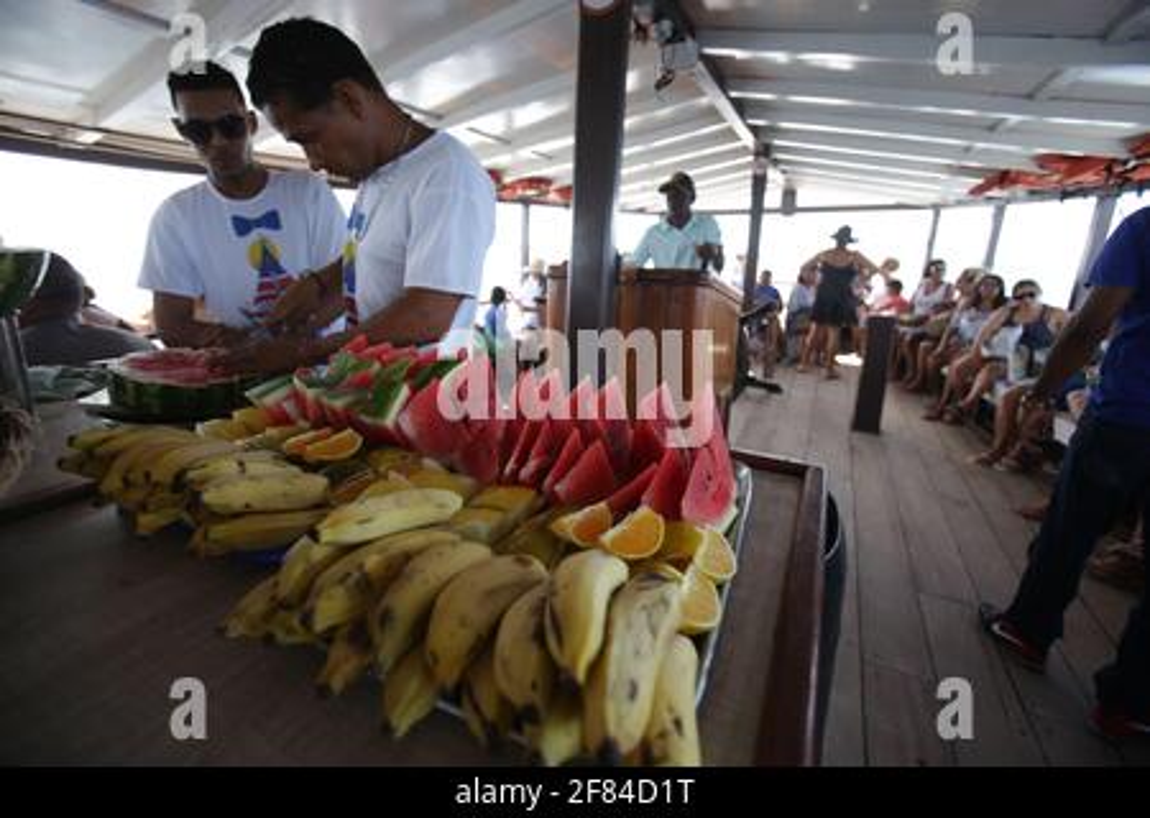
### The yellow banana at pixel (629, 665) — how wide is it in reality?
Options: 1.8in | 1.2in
1.8in

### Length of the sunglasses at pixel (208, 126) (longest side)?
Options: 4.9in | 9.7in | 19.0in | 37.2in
4.9in

